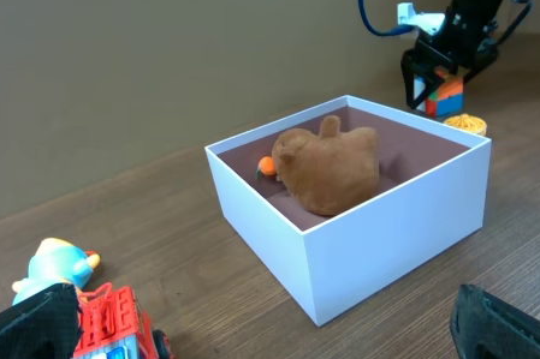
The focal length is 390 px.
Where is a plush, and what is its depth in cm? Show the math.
Location: (326, 163)
Edges: (283, 182), (377, 149)
Span in pixels = √((377 - 283)² + (182 - 149)²) = 100 px
True span ≈ 10.2 cm
Depth = focal length · true span / span in pixels = 390 · 10.2 / 100 = 39.8 cm
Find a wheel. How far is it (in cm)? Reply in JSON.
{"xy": [160, 337], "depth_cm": 27.7}
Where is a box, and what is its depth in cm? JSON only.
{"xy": [336, 256], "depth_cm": 27.3}
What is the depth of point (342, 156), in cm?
38.8
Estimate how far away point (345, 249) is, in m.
0.28
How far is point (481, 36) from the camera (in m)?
0.50
